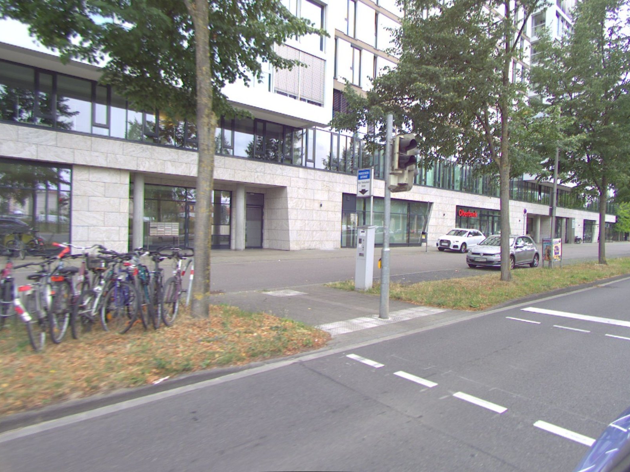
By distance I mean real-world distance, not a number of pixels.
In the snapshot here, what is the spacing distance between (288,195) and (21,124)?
41.0ft

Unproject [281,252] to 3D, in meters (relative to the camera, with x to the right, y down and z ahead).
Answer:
(-1.79, 0.83, 20.75)

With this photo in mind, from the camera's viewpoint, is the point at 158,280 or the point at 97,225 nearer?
the point at 158,280

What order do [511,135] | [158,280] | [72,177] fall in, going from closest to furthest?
[158,280] < [511,135] < [72,177]

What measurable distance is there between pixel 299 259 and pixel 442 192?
1943cm

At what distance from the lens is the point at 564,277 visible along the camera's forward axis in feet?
40.0

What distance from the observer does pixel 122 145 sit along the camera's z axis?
1666 centimetres

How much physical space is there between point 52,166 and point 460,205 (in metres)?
30.4

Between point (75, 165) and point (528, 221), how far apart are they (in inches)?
1718

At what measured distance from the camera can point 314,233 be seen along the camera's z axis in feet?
78.0

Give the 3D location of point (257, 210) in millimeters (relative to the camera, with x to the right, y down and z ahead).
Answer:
(-3744, -1619, 25256)

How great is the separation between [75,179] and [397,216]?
21.3 metres

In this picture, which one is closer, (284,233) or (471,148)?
(471,148)

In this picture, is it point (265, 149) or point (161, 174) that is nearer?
point (161, 174)

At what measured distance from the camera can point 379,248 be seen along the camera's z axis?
83.9ft

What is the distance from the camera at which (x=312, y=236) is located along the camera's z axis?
23.7m

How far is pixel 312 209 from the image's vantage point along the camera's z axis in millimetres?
23642

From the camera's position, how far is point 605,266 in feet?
54.0

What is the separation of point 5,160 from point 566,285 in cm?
1935

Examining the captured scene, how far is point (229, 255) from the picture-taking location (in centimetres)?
1806

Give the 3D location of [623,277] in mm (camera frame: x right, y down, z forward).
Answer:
(11141, 1458, 14326)

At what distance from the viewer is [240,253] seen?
1882 cm

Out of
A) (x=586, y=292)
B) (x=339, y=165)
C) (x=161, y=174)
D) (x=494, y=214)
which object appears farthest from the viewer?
(x=494, y=214)
